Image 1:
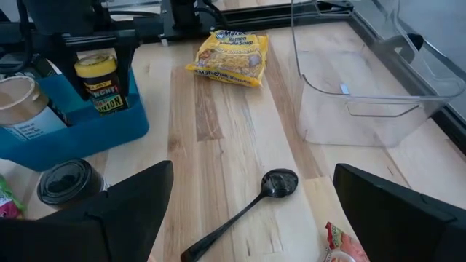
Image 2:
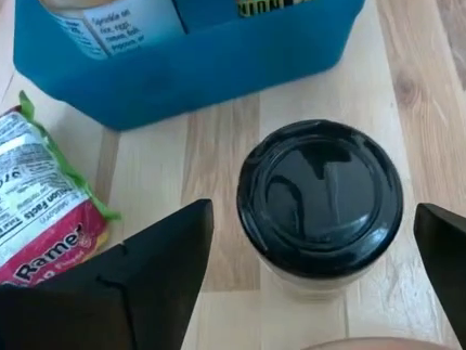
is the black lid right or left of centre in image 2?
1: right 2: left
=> 1
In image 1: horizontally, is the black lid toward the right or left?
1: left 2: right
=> 1
